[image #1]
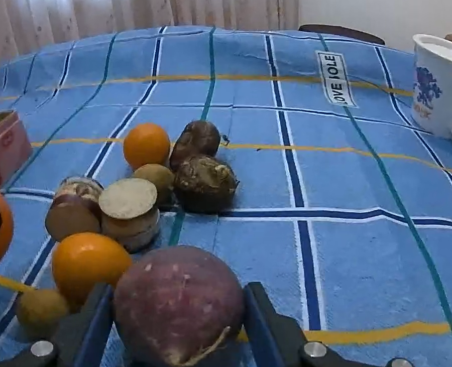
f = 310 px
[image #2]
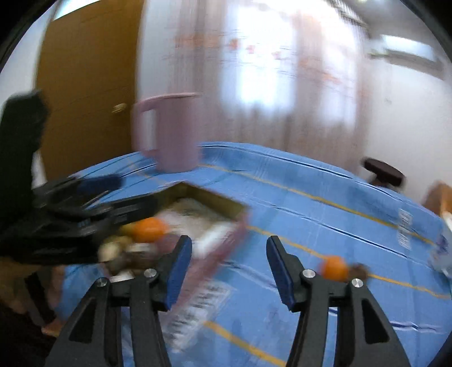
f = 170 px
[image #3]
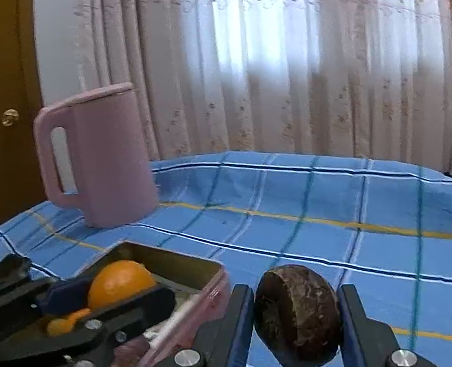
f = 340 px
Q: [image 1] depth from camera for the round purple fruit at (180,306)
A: Approx. 9.1 centimetres
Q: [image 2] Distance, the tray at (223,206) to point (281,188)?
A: Approx. 16.7 centimetres
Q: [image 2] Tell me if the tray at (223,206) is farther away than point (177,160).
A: No
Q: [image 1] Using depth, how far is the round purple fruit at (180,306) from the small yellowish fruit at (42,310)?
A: Approx. 7.1 centimetres
